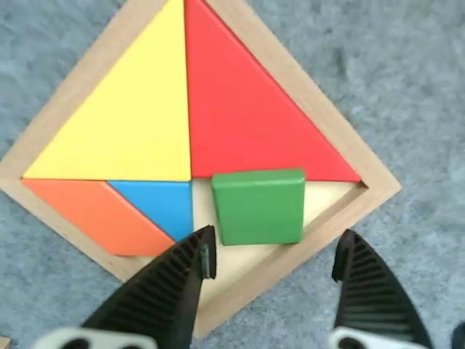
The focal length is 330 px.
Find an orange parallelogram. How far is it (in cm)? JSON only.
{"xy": [94, 214], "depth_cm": 13.9}
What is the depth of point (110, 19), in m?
0.121
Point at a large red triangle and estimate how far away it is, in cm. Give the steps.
Pixel: (247, 109)
Opposite edges: (191, 162), (278, 85)
Size in the image = sqrt((278 - 191)**2 + (162 - 85)**2) = 116 px
True size ~ 4.4 cm
Depth = focal length * true size / size in the image = 330 * 4.4 / 116 = 12.5 cm
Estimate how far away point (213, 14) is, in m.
0.111
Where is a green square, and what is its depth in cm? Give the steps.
Pixel: (259, 206)
Opposite edges: (216, 209), (303, 206)
Size in the image = sqrt((303 - 216)**2 + (209 - 206)**2) = 87 px
True size ~ 3.5 cm
Depth = focal length * true size / size in the image = 330 * 3.5 / 87 = 13.3 cm
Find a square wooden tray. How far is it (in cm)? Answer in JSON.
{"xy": [367, 190], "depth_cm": 13.5}
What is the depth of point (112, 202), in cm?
13.6
